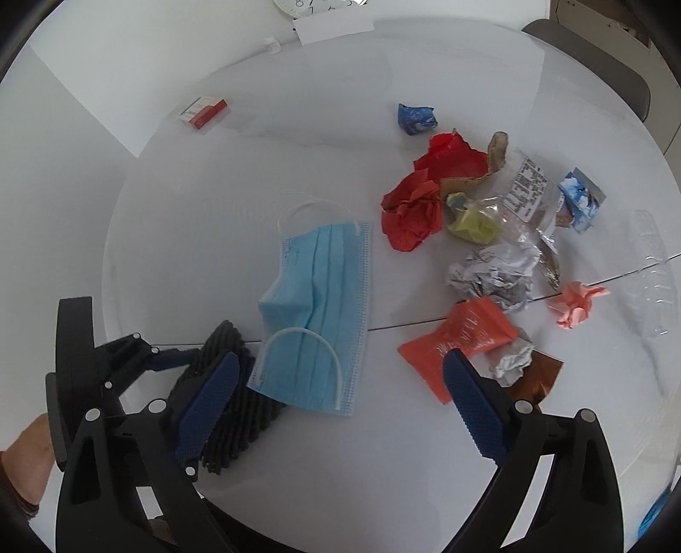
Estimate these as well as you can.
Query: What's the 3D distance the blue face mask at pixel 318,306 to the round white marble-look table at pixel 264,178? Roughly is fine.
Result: 190 mm
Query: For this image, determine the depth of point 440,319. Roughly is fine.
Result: 196 mm
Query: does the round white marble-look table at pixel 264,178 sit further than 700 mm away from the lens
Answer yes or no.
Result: no
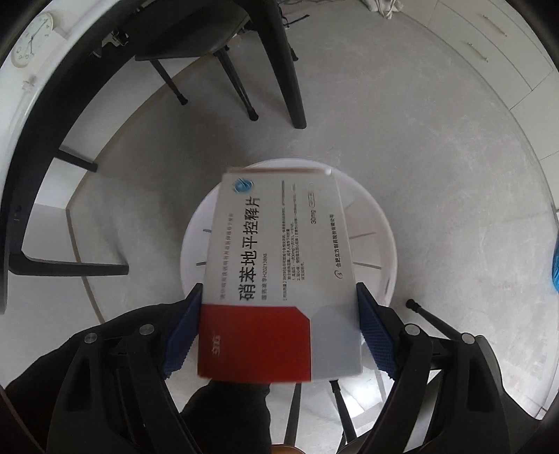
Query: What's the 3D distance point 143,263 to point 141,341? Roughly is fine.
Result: 992 mm
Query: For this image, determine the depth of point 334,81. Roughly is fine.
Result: 780 mm
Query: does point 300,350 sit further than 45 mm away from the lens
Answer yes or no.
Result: yes
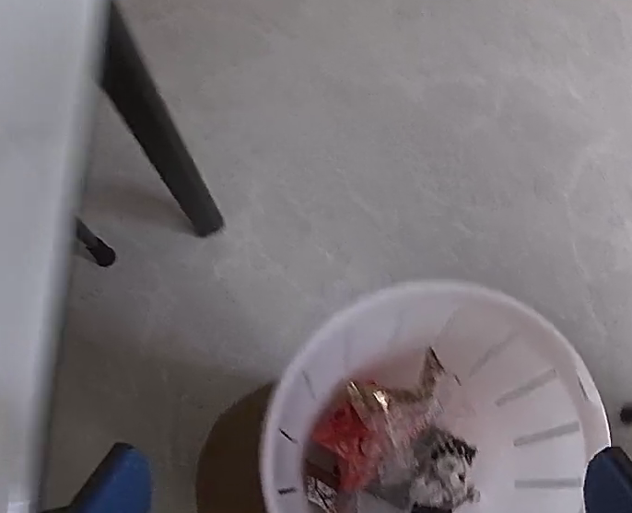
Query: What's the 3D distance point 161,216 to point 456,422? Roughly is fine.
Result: 677 mm
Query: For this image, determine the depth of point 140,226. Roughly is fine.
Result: 1014 mm
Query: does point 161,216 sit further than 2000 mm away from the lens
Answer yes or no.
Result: no
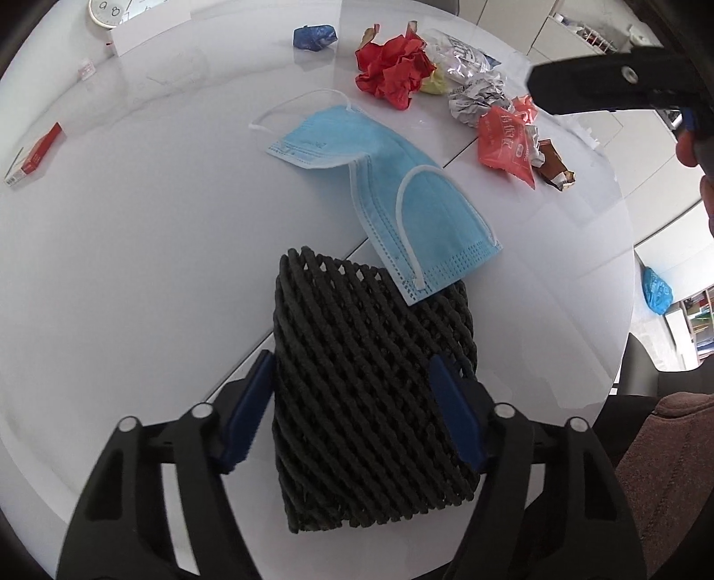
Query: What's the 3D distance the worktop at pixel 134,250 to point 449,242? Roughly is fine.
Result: 185 mm
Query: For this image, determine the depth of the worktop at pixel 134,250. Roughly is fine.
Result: 129 mm
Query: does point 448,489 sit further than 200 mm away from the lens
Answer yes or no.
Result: no
